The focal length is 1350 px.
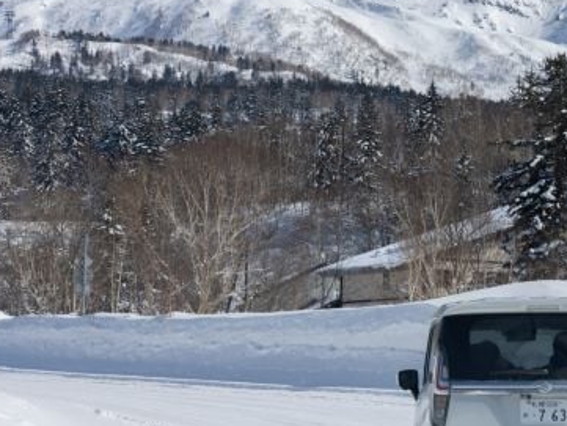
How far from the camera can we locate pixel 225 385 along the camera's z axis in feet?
98.1

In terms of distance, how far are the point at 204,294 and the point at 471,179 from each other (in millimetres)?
23945

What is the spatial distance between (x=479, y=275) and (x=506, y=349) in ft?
156

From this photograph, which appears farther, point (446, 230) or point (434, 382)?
point (446, 230)

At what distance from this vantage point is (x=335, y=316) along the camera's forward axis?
33.8m

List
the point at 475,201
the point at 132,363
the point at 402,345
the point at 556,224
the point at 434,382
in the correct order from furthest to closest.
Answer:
the point at 475,201, the point at 556,224, the point at 132,363, the point at 402,345, the point at 434,382

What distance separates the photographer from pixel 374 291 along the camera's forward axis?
66.4m

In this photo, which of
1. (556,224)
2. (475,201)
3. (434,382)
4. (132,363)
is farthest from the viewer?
(475,201)

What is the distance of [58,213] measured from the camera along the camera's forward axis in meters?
81.2

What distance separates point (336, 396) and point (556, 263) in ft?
89.8

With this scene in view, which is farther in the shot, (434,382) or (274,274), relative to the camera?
(274,274)

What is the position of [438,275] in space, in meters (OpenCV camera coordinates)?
(6.50, 2.65, 56.38)

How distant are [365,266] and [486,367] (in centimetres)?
5648

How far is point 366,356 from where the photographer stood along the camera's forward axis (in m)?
31.4

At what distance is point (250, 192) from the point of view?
6232cm

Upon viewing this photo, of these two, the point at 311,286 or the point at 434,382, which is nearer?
the point at 434,382

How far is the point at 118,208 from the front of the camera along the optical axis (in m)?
69.2

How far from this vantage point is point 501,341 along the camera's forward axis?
32.3 feet

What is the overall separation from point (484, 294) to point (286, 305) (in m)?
39.1

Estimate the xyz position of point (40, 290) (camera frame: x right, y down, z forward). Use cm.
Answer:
(-1373, 431, 7912)

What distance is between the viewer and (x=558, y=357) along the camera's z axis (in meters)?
9.66

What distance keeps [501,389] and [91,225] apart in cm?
6496

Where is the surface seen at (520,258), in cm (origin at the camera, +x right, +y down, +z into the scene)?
(927, 181, 5239)
